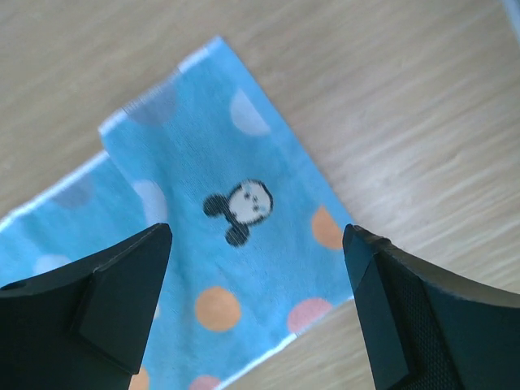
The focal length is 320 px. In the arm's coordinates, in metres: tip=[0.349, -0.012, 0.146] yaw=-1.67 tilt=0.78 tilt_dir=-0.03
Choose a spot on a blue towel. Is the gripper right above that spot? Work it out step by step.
Blue towel: at (203, 158)
Going straight down, the gripper lands at: (269, 199)
Offset right in the picture ≈ -0.059 m
Offset up in the picture ≈ 0.036 m
Picture right, in the arm's axes = (cos(yaw), sin(yaw)) = (cos(-1.67), sin(-1.67)) = (-0.099, -0.995)
Picture up, in the arm's axes = (-sin(yaw), cos(yaw)) = (0.995, -0.099)
Move = offset right · picture right + offset up · picture up = -0.059 · (-0.099, -0.995) + 0.036 · (0.995, -0.099) = (0.042, 0.055) m
Goal = tip + move = (0.349, -0.012) + (0.042, 0.055) = (0.391, 0.043) m
Length of the move = √(0.042² + 0.055²) = 0.069 m
Lined up (within 0.02 m)? 0.069 ≥ 0.02, so no
